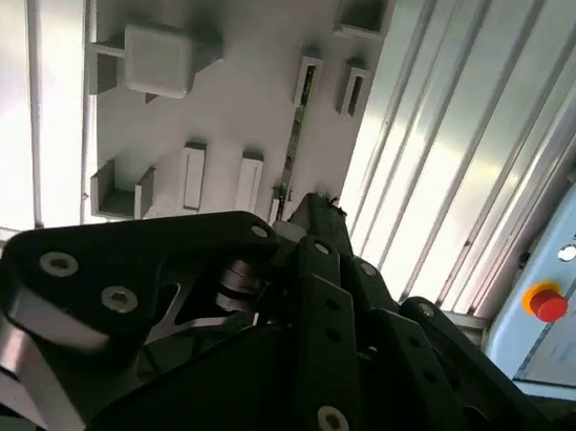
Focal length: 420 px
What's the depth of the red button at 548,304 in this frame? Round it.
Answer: Approx. 37 cm
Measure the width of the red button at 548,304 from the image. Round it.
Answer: Approx. 3 cm
